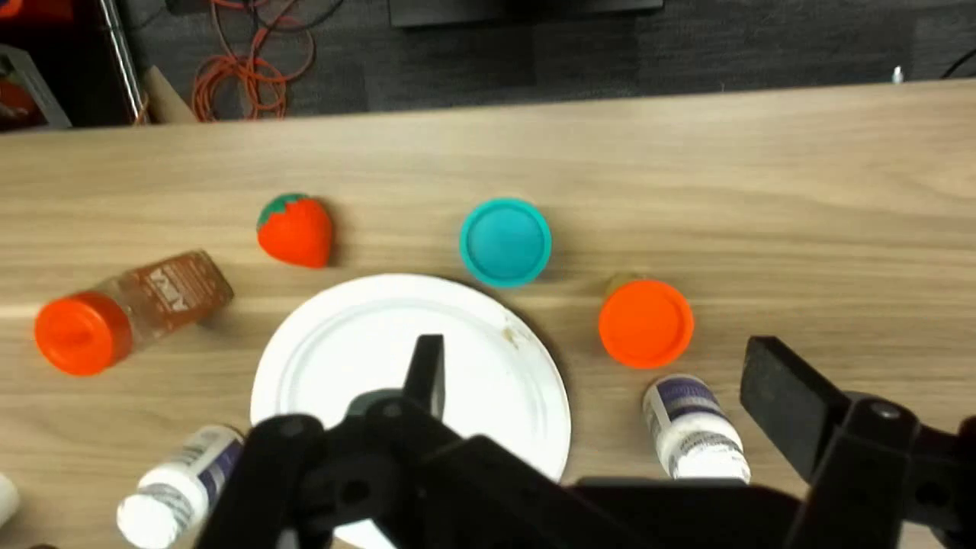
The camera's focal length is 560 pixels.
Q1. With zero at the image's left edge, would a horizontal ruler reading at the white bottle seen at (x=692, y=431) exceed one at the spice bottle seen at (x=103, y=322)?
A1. yes

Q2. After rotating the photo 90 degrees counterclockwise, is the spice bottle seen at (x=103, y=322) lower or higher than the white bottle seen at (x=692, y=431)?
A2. lower

